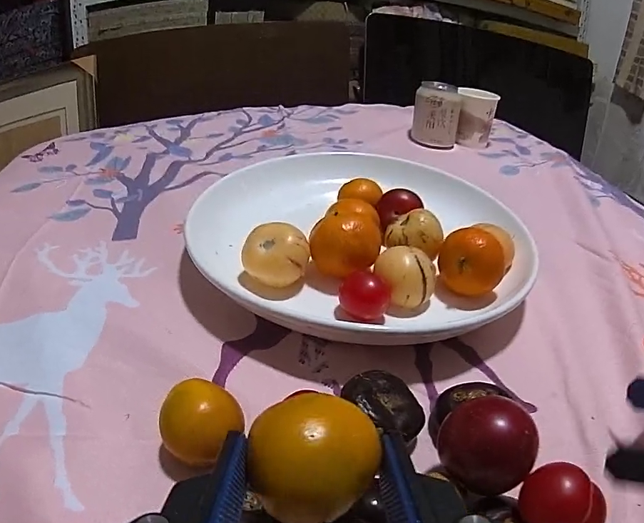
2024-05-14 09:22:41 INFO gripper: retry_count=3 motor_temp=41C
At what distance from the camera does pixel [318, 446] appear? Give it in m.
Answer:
0.100
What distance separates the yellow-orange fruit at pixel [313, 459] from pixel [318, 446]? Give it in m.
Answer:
0.003
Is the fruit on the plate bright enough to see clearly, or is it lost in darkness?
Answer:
Bright enough to see clearly
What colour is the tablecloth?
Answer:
Pink
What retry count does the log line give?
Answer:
The log line gives a retry count of 3.
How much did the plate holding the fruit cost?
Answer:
Can't tell from the photo
